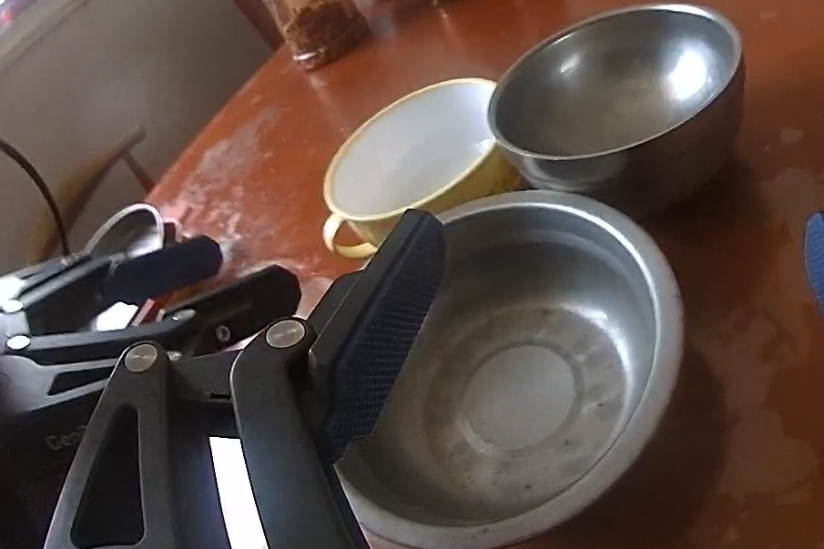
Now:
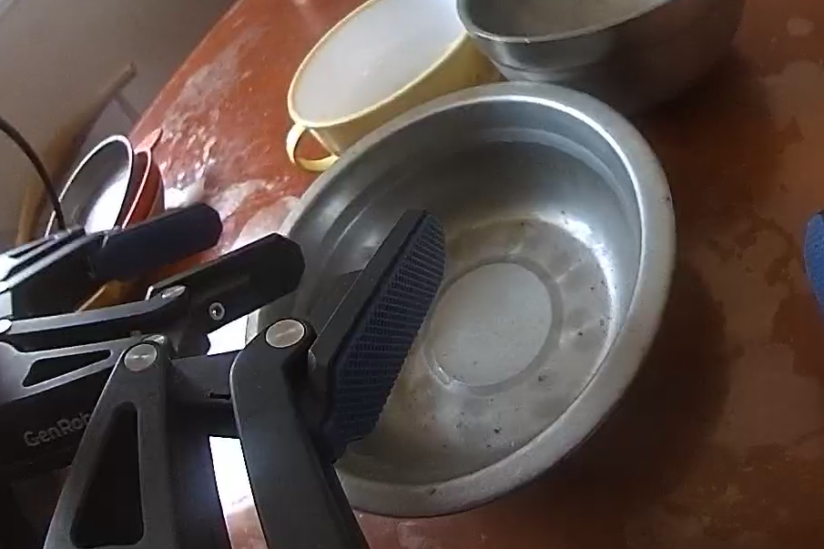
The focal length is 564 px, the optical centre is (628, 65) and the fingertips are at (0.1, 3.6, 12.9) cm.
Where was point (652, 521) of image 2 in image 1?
out of view
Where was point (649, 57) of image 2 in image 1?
[659, 171]
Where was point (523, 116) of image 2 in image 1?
[547, 220]
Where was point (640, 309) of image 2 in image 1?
[655, 383]
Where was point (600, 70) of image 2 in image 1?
[616, 183]
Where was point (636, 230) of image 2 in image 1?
[649, 314]
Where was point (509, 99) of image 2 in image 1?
[534, 205]
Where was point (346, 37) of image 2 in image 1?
[375, 134]
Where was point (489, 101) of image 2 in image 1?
[516, 206]
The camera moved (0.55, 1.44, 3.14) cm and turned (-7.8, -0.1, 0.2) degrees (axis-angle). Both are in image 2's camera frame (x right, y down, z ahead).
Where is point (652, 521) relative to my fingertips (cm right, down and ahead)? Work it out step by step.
In image 1: out of view, so can't triangulate
Depth by eye: about 11.1 cm
Right of the camera: about 0.6 cm
Down from the camera: about 11.9 cm
From the fingertips = (right, down, depth) - fingertips = (0.6, 11.9, 11.1) - (0.1, 3.6, 12.9) = (0.5, 8.3, -1.8) cm
Between the fingers? no
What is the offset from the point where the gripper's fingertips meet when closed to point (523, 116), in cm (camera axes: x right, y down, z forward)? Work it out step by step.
In image 1: (547, 220)
Lens distortion: small
Corrected for the turn = (547, 220) rotated by (7.8, 0.1, -0.2) degrees = (551, 140)
Parallax in x = 551 - 523 = 28 px
Pixels from centre = 551 - 628 = -77 px
Depth = (focal length * move right - pixels from centre * move ahead) / parallax = (564 * 0.55 - (-77) * 3.14) / 28 = (310.2 - (-241.78)) / 28 = 551.98 / 28 = 19.7 cm
Right of the camera = (x - centre x) * depth / focal length = (523 - 628) * 19.7 / 564 = -3.7 cm
Down from the camera = (y - centre y) * depth / focal length = (116 - 65) * 19.7 / 564 = 1.8 cm
From the fingertips = (right, down, depth) - fingertips = (-3.7, 1.8, 19.7) - (0.1, 3.6, 12.9) = (-3.8, -1.8, 6.8) cm
Between the fingers? no
